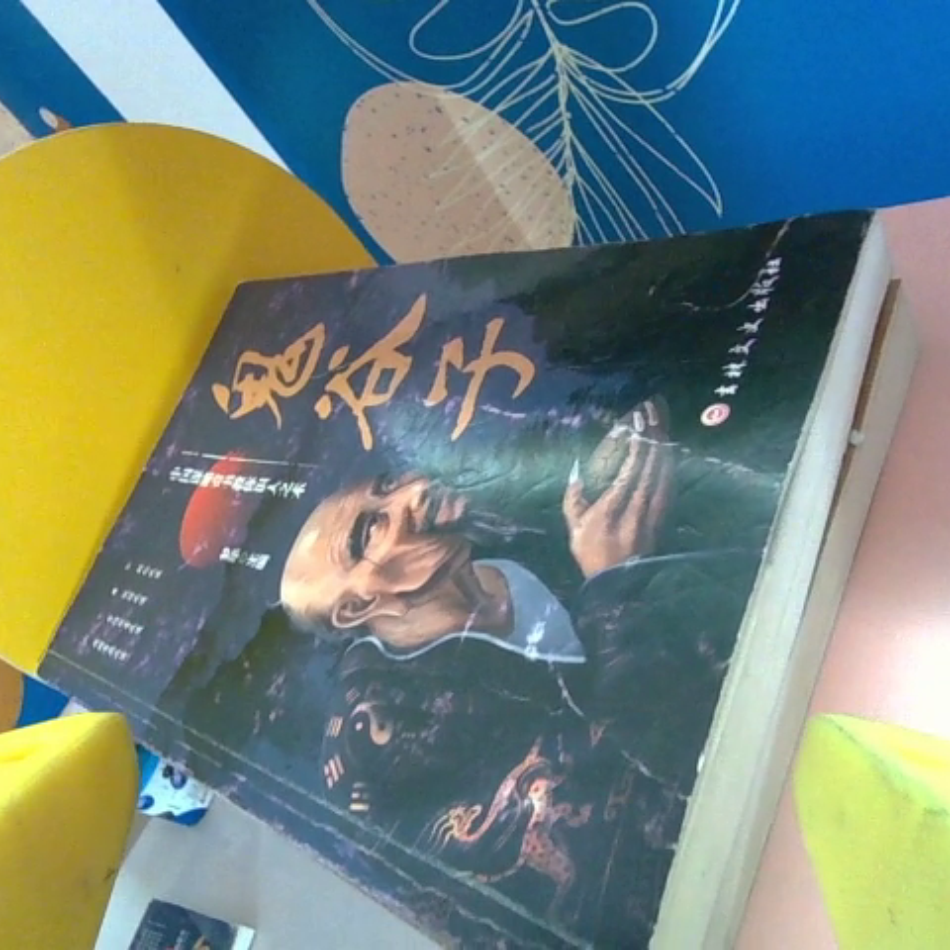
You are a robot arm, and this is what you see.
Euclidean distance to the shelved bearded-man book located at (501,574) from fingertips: 5.6 cm
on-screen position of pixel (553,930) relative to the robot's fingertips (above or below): below
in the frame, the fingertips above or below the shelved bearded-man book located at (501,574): below
